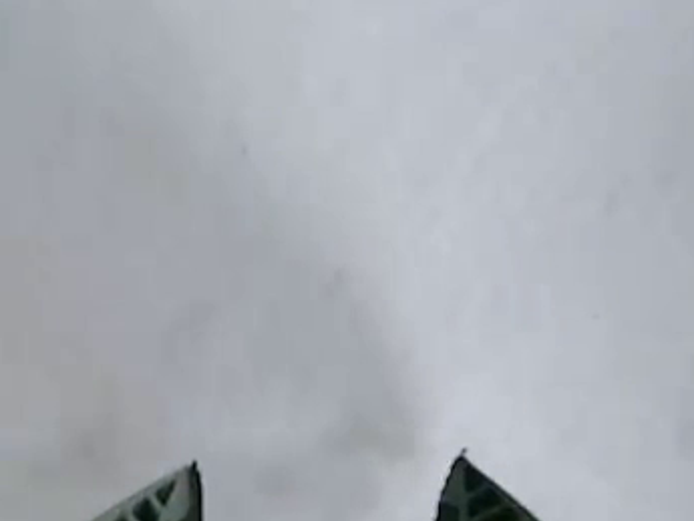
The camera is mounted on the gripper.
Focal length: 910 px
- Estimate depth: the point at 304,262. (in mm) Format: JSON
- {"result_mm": 154}
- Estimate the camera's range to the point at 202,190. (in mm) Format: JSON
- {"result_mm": 150}
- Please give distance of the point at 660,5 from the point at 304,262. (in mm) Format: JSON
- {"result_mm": 77}
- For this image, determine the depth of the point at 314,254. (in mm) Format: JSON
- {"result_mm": 154}
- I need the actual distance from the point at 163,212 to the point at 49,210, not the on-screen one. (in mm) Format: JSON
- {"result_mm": 19}
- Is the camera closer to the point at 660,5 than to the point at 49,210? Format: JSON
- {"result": false}
